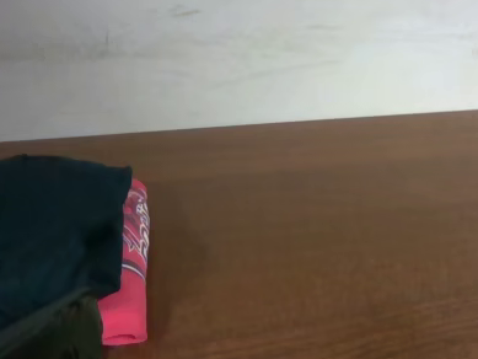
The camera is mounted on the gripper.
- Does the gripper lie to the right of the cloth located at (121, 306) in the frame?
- Yes.
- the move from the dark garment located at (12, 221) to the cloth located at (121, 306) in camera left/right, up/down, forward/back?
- 3.1 inches to the right; 2.2 inches down; 0.3 inches back.
